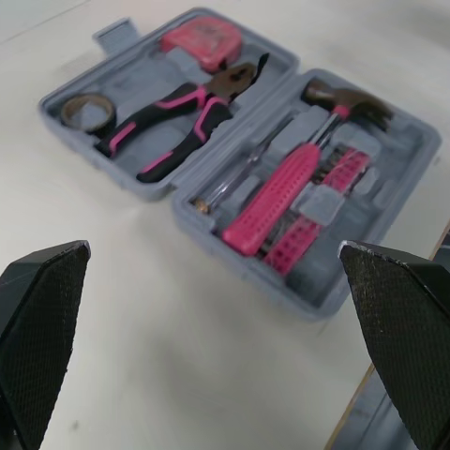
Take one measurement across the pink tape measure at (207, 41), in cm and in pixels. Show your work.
True size ≈ 6.0 cm
Opposite edges: (177, 27), (237, 56)
Apparent size = √((237 - 177)² + (56 - 27)²) = 67 px
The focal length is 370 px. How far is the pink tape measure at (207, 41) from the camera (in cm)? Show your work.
Depth = focal length × true size / apparent size = 370 × 6.0 / 67 = 33.1 cm
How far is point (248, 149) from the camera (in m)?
0.27
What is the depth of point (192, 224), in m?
0.23
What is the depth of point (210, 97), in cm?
29.5
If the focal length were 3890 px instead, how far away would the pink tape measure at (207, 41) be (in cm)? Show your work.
Depth = focal length × true size / apparent size = 3890 × 6.0 / 67 = 348.4 cm
